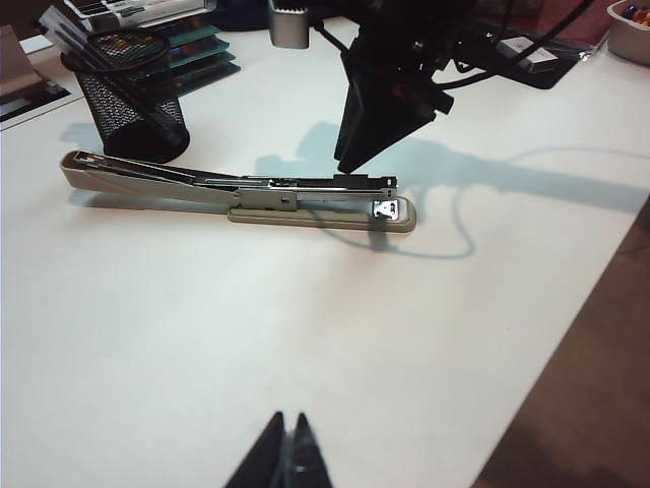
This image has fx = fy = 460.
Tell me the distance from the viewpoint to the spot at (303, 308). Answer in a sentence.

The camera is 0.335 metres from the spot at (303, 308).

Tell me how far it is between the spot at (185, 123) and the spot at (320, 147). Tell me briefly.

About 0.152 metres apart.

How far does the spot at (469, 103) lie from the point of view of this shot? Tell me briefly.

0.533 metres from the camera.

